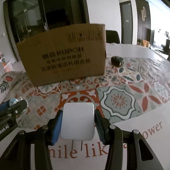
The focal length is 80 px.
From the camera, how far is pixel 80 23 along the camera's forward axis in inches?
48.91

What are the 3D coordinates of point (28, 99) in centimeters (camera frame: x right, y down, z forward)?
(-16.5, 4.1, 19.5)

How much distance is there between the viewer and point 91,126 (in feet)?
0.298

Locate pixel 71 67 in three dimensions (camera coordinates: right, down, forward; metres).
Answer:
(-0.035, -0.047, 0.215)

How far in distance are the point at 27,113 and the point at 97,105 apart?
0.174 metres

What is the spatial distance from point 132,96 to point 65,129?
17.3 centimetres

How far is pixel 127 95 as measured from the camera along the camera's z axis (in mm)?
185

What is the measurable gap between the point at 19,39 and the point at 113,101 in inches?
75.15

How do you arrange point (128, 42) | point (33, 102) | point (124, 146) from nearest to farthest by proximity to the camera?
point (124, 146) → point (33, 102) → point (128, 42)

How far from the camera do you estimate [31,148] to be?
9.6cm

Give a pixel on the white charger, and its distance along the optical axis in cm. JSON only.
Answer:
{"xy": [78, 123], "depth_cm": 9.4}

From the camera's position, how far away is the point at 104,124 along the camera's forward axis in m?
0.078

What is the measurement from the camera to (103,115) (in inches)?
5.99

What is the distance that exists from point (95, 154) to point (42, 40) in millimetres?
251

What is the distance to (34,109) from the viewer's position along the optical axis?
0.171 m

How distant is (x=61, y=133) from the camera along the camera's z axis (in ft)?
0.280

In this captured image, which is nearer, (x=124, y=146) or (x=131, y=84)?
(x=124, y=146)
